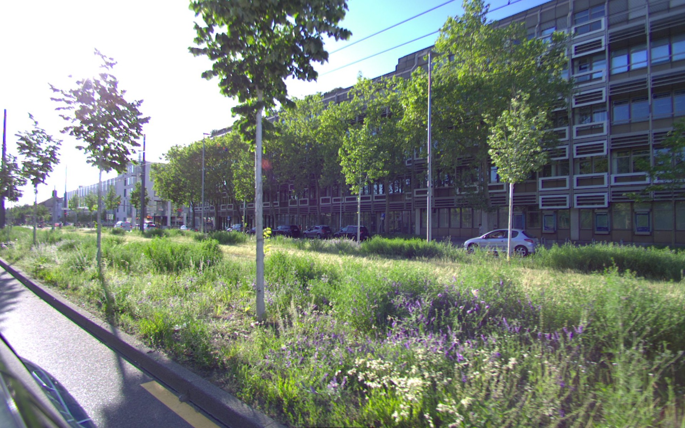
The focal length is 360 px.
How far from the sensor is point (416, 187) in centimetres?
4033

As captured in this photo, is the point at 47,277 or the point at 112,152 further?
the point at 112,152

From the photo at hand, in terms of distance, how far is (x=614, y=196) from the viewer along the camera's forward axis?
27867mm

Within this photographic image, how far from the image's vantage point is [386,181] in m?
32.1

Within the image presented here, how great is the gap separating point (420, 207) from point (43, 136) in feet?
108

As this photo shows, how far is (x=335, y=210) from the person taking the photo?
170 ft

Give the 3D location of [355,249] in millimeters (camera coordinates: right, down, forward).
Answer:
(778, 1542, 15305)

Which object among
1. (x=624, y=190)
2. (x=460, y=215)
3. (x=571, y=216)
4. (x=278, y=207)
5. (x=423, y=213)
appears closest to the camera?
(x=624, y=190)

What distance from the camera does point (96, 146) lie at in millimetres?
9738

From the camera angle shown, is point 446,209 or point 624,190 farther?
point 446,209

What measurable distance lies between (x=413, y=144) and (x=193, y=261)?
1983 centimetres

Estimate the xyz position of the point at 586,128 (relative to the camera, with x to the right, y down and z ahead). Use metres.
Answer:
(20.74, -6.77, 29.57)

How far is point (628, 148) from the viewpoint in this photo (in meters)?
27.6

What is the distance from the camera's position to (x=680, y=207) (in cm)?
2557

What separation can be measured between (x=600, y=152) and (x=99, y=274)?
3434 centimetres

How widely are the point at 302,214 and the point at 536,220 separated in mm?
32489

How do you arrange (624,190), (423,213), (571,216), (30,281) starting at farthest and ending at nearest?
(423,213)
(571,216)
(624,190)
(30,281)

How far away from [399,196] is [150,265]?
1487 inches

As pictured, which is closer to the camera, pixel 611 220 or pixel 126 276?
pixel 126 276

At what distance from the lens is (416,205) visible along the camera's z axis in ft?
132

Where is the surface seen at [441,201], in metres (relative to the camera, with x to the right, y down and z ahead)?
(11.24, -1.17, 38.18)

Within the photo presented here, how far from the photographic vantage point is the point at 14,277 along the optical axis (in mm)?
9305

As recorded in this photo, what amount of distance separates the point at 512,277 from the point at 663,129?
87.8ft
